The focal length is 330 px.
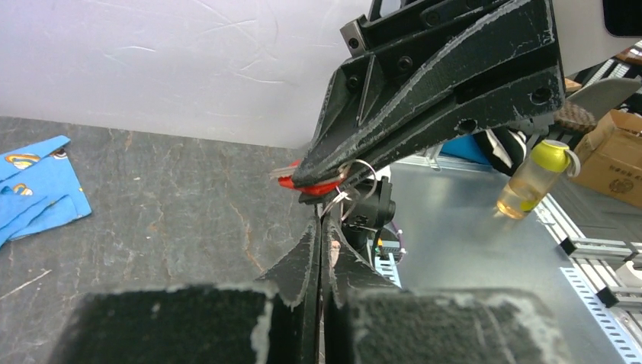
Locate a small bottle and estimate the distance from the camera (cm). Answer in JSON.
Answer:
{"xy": [530, 182], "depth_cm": 65.4}

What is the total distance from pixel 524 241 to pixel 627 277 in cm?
18.6

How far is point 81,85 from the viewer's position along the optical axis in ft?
2.199

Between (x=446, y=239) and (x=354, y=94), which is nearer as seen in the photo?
(x=354, y=94)

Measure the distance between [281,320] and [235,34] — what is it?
676 millimetres

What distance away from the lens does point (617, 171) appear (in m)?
2.231

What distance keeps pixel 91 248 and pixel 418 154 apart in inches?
27.27

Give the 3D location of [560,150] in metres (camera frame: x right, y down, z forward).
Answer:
(0.444, -0.058, 0.598)

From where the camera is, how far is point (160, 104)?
0.707 m

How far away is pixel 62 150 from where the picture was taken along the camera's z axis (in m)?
0.618

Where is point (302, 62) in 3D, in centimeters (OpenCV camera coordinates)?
(-3.8, -24.3, 66.8)

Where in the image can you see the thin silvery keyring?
(358,175)

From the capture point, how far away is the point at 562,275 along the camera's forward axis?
60.3 cm

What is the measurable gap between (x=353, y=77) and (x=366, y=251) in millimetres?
413

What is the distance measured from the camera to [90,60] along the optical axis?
2.104 feet

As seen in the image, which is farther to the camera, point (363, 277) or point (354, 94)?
point (354, 94)

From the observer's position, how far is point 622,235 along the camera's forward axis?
2.009 m

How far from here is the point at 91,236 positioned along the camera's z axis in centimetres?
49.4

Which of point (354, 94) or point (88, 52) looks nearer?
point (354, 94)

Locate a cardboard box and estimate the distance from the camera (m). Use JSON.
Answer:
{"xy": [611, 155], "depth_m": 2.195}
